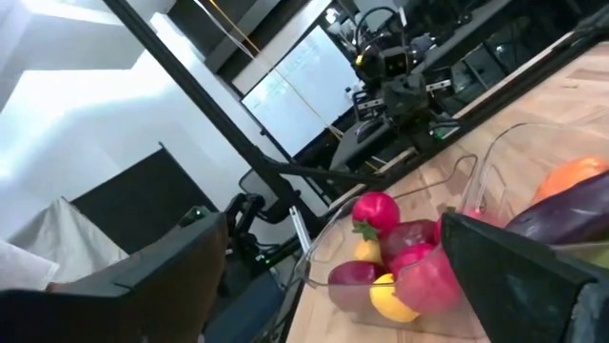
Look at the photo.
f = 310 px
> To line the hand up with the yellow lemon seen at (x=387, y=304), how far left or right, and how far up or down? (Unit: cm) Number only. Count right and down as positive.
(7.7, 20.5)
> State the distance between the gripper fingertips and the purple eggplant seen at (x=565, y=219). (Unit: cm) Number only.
21.3
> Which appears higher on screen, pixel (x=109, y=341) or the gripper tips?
the gripper tips
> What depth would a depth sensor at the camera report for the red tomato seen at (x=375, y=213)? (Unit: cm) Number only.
43.2
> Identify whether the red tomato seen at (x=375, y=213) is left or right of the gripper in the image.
right
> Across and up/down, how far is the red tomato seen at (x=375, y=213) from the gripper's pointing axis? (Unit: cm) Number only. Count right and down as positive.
(8.0, 14.9)
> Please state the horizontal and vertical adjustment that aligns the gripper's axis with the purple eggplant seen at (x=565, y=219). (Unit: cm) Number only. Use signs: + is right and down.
(17.8, 5.5)
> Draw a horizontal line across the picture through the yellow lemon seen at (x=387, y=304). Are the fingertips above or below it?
above
